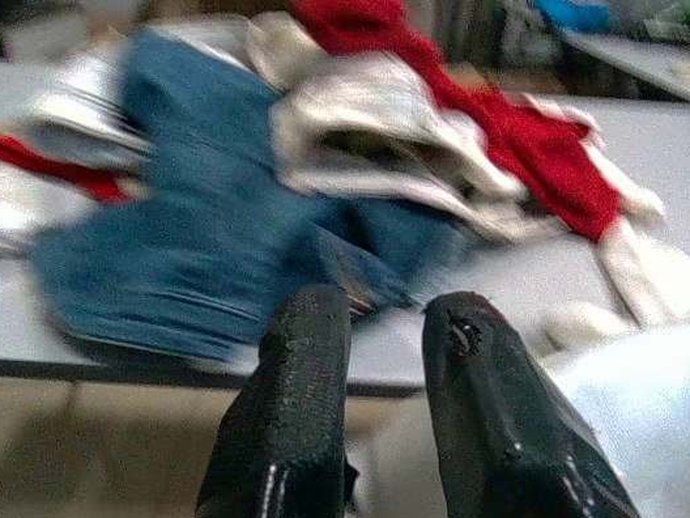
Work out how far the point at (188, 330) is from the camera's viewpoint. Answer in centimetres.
around 31.9 centimetres
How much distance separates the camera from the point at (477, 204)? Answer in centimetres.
around 48.3 centimetres
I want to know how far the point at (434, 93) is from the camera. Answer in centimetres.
around 48.4 centimetres
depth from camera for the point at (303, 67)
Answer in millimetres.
around 512 millimetres
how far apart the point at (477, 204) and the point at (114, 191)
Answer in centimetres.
around 32.6 centimetres
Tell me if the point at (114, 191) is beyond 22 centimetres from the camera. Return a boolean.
true
